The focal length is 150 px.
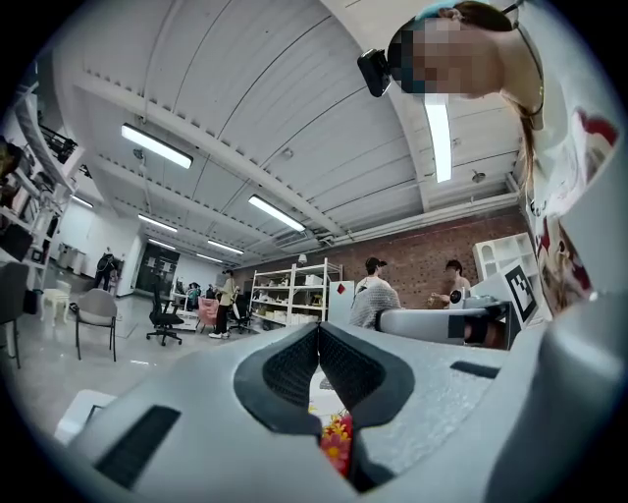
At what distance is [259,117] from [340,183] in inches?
60.58

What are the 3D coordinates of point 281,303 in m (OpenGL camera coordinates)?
(-0.926, -1.401, -3.719)

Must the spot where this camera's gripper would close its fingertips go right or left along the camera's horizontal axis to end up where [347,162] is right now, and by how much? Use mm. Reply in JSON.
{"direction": "right", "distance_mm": 446}

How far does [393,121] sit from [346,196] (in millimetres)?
1495

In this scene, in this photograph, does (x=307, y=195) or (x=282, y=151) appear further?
(x=307, y=195)

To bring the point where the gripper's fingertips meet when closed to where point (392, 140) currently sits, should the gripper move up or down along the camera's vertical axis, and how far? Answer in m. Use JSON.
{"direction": "up", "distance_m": 1.436}

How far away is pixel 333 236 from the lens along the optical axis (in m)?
3.663

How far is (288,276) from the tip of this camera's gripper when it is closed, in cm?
407.9

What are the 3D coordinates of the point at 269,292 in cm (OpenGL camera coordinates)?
(-155.4, -140.7, -468.6)

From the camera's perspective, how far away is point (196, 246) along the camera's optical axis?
4.726 m

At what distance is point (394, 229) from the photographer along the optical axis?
2.821 metres

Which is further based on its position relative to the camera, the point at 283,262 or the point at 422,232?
the point at 283,262

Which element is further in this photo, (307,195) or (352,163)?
(307,195)

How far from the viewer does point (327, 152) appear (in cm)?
182.9

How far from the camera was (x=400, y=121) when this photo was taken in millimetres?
1112

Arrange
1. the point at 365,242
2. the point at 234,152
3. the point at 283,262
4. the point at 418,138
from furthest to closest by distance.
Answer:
1. the point at 283,262
2. the point at 365,242
3. the point at 234,152
4. the point at 418,138

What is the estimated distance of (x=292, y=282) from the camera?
11.624 ft

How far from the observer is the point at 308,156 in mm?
1904

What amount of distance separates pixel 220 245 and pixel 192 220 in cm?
115.4

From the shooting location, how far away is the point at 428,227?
2574 millimetres

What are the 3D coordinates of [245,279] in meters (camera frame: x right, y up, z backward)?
(-2.871, -1.213, -5.655)

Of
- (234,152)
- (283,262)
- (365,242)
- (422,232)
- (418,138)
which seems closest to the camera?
(418,138)

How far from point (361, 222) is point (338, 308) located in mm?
2025

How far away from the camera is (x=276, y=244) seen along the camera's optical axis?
439.1 centimetres

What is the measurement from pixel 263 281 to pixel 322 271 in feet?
8.541

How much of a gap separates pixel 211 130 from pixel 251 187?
3.966 ft

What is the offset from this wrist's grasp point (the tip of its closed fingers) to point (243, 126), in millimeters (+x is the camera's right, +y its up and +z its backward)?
(-916, 1600, -1325)
